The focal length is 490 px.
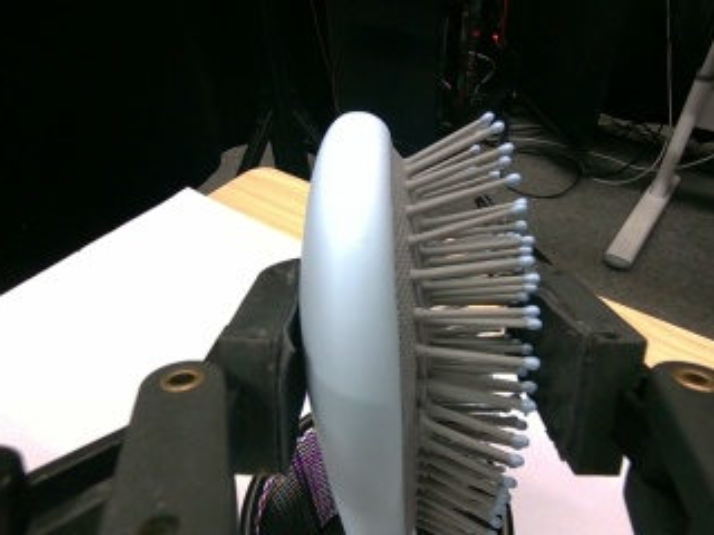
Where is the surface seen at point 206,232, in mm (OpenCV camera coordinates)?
(-135, -31, 440)

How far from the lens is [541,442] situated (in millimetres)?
272

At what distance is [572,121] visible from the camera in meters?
1.49

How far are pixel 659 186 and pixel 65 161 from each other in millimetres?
1567

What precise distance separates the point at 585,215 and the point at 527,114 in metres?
0.64

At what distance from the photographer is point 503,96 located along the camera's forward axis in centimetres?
179.8

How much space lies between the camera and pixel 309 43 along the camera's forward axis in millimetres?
1376

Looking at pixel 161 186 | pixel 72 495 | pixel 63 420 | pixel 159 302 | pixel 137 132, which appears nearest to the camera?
pixel 72 495

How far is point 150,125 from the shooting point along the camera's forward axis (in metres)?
1.26

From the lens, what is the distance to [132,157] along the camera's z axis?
48.88 inches

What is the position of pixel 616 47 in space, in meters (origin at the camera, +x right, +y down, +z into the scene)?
(0.685, -0.579, 1.250)

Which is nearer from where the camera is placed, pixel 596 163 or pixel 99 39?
pixel 99 39

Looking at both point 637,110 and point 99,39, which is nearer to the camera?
point 99,39

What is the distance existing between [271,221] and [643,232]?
3.918ft

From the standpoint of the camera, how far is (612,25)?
1243 mm

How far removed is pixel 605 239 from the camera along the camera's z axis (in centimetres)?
134.7

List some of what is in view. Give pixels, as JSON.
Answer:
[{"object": "pale-blue plastic paddle hairbrush", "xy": [367, 335]}]

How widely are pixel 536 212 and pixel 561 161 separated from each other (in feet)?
1.04
